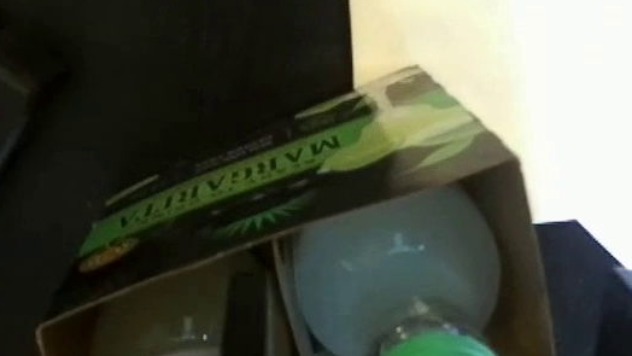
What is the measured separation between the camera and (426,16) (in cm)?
29.9

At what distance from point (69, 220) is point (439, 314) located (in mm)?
167

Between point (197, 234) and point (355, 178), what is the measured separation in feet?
0.13

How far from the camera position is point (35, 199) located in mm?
301

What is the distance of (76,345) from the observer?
0.19 metres

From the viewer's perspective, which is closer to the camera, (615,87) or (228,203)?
(228,203)

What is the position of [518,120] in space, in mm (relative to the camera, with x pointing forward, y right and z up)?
(311, 70, 20)

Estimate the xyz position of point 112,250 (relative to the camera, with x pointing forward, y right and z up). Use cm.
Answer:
(21.9, -5.1, -1.8)

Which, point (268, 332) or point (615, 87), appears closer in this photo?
point (268, 332)

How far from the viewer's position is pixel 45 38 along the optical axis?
0.943 ft

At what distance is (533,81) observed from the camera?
30.8 centimetres

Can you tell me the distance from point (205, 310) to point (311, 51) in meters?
0.13

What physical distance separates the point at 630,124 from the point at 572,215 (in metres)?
0.04

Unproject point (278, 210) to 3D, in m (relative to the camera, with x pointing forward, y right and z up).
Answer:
(0.201, -0.009, -0.007)

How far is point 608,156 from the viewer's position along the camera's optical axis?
0.32 metres

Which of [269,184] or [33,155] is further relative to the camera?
[33,155]

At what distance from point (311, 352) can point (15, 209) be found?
149 millimetres

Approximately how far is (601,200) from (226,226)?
0.17 m

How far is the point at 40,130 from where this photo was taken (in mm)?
295

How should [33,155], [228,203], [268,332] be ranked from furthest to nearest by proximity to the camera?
1. [33,155]
2. [228,203]
3. [268,332]

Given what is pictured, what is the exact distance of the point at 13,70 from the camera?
0.780ft

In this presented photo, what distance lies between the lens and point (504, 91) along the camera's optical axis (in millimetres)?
308

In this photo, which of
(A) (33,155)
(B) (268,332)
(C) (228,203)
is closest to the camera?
(B) (268,332)
